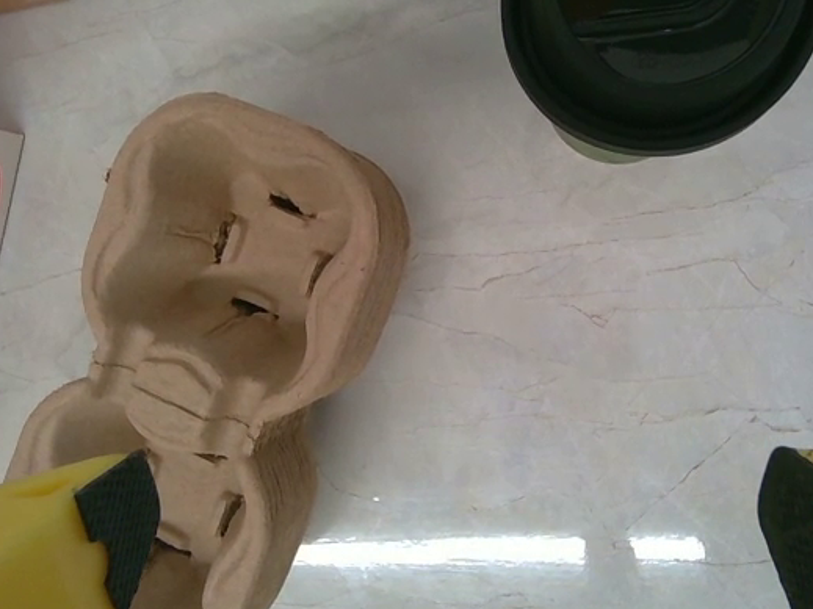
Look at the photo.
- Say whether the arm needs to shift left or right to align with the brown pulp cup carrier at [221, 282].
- left
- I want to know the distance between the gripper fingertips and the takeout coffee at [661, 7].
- approximately 13.2 centimeters
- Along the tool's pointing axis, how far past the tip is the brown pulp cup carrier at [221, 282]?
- approximately 15.7 centimeters
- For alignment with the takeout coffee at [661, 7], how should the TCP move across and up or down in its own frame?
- right by 5.4 centimeters, then up by 5.9 centimeters
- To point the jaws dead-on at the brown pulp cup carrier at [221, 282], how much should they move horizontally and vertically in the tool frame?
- left by 9.6 centimeters, then down by 5.2 centimeters
